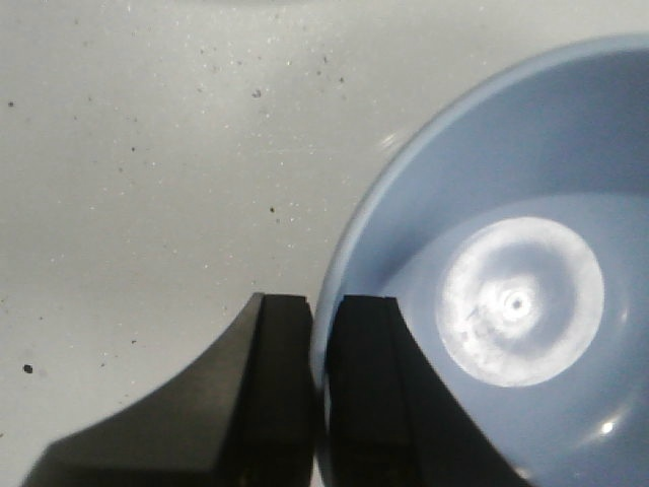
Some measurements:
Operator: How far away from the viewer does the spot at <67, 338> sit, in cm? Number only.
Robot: 15.9
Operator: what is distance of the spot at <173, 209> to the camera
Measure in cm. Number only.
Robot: 15.5
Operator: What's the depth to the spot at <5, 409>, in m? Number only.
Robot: 0.161
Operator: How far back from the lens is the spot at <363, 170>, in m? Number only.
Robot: 0.154
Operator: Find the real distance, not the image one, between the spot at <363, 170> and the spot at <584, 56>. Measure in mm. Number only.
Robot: 69
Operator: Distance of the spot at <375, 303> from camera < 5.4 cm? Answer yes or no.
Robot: No.
